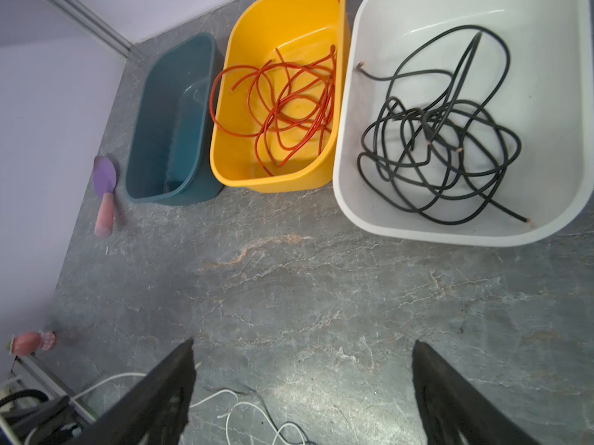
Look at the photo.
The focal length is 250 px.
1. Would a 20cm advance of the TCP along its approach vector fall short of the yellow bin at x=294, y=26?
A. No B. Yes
B. Yes
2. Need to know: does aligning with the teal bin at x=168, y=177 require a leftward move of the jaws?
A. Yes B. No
A. Yes
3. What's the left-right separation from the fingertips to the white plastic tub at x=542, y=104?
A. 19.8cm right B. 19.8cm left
A. 19.8cm right
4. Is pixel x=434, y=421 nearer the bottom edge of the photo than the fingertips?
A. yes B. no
A. yes
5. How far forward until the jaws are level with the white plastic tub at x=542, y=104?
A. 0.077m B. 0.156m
B. 0.156m
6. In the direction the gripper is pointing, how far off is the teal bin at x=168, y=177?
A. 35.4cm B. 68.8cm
A. 35.4cm
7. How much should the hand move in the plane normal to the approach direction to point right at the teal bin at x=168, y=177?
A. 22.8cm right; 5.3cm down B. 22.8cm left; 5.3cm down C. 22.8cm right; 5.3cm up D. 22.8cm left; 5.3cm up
B. 22.8cm left; 5.3cm down
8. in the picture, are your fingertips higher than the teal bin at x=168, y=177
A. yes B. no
B. no
